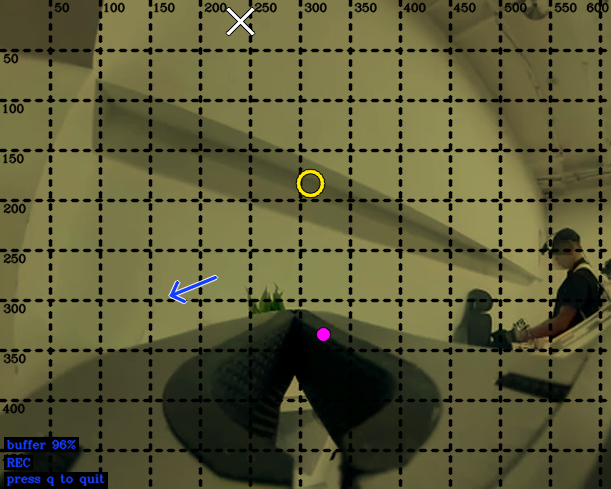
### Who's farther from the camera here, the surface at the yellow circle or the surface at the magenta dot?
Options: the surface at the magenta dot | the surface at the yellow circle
the surface at the yellow circle

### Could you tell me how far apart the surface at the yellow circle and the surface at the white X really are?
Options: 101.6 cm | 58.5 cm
58.5 cm

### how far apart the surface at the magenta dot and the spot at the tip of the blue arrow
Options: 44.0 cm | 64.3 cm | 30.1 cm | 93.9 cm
64.3 cm

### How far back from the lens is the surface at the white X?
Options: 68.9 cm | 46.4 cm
46.4 cm

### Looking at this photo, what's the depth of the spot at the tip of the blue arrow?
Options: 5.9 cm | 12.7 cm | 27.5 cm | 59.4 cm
59.4 cm

